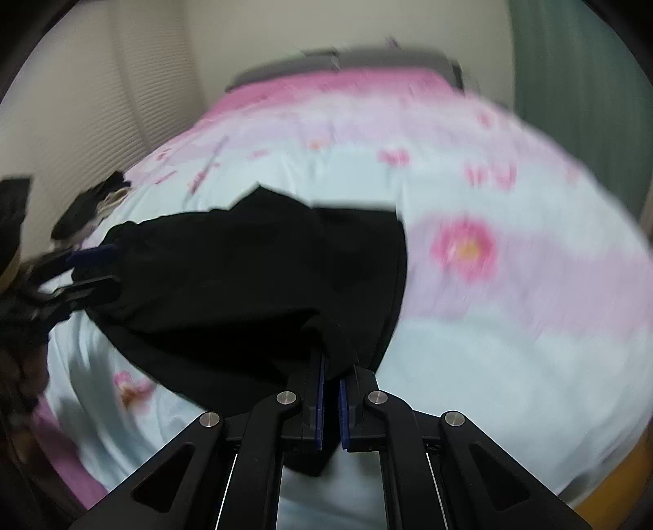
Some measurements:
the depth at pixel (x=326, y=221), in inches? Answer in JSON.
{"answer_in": 9.7}

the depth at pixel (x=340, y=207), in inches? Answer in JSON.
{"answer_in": 10.2}

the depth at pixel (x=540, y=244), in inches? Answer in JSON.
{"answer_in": 8.2}

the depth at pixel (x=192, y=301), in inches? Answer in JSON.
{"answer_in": 7.9}

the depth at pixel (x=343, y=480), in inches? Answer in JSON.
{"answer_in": 4.2}

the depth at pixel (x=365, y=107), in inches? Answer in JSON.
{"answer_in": 24.8}

